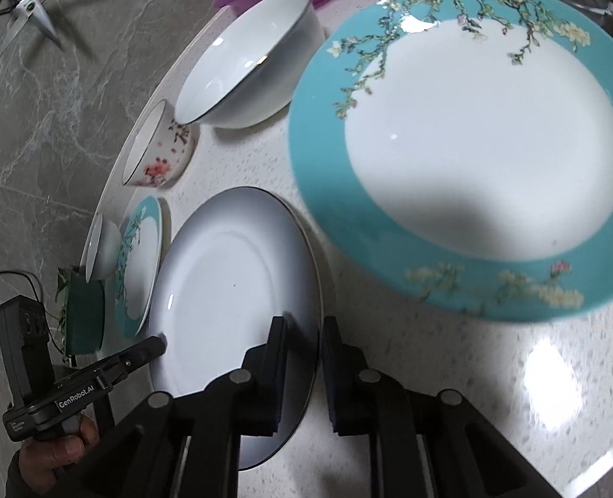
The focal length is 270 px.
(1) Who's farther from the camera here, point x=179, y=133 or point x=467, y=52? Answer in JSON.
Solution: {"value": "point x=179, y=133"}
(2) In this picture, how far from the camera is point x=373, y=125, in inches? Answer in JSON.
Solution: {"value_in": 5.4}
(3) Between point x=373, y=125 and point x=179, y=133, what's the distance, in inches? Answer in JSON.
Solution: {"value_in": 8.4}
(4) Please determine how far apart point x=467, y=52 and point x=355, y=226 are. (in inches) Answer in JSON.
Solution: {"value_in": 5.3}
